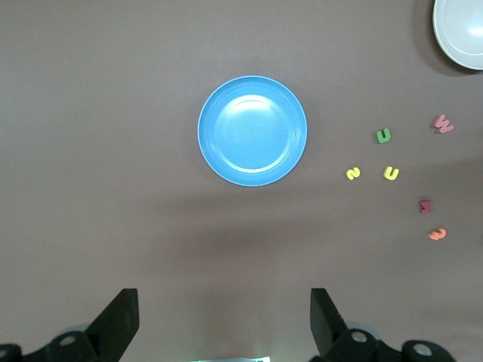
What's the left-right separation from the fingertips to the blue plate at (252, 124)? 25 millimeters to the right.
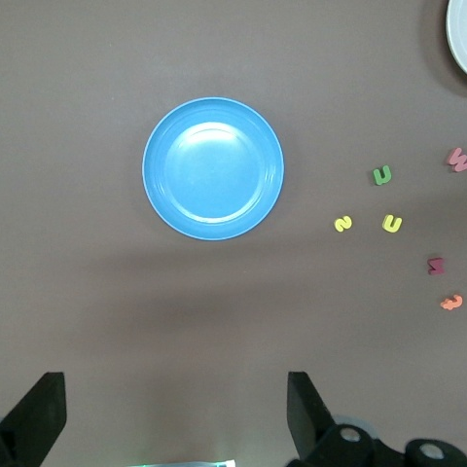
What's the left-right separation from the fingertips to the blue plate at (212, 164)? 26 millimeters to the right.
